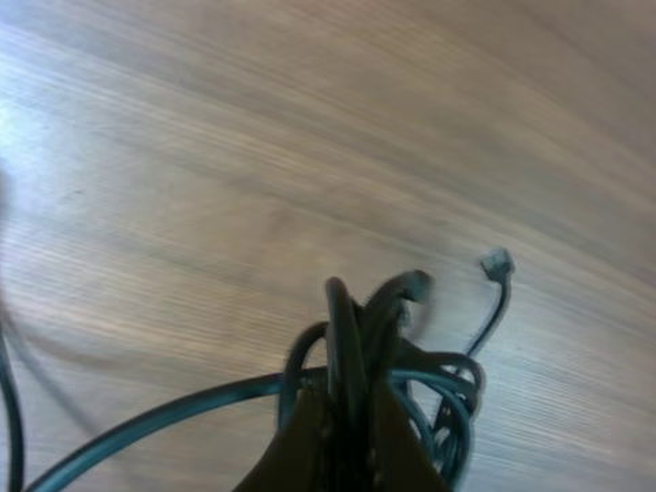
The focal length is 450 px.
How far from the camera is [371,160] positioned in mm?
278

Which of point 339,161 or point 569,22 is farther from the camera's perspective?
point 569,22

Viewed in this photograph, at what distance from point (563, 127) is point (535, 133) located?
0.028 meters

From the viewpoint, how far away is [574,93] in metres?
0.321

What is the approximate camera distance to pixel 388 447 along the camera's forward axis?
0.064 m

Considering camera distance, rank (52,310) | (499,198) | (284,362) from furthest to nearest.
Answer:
(499,198) → (284,362) → (52,310)

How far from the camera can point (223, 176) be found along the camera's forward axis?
9.97 inches

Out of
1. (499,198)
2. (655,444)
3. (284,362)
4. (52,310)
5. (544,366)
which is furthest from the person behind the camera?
(655,444)

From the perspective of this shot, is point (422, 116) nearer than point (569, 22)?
Yes

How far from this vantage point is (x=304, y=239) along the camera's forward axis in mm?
269

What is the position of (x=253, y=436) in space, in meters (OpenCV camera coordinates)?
(-0.044, 0.115, 0.268)

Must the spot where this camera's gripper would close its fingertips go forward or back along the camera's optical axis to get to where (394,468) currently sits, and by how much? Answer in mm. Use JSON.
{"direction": "back", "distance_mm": 36}

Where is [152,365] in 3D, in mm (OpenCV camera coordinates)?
(-97, 66, 249)

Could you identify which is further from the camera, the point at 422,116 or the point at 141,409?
the point at 422,116

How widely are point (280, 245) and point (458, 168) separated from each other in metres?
0.131

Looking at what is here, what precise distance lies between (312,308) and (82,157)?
149mm

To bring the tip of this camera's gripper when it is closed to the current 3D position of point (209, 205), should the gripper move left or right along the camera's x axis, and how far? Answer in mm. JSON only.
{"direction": "left", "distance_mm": 70}

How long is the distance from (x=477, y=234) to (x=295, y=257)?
0.129 meters

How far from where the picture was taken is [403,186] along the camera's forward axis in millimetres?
286

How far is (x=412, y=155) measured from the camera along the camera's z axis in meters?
0.286

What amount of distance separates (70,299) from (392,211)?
18.9 cm

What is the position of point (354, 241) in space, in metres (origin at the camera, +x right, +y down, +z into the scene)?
(0.017, -0.003, 0.279)

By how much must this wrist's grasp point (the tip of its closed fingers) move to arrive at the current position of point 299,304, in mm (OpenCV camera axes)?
(-20, 1, 176)

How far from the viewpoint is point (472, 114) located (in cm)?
29.7

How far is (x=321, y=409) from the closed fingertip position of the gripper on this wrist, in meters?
0.016

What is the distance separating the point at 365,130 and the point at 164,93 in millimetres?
117

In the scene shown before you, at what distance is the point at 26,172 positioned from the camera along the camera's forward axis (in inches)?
8.90
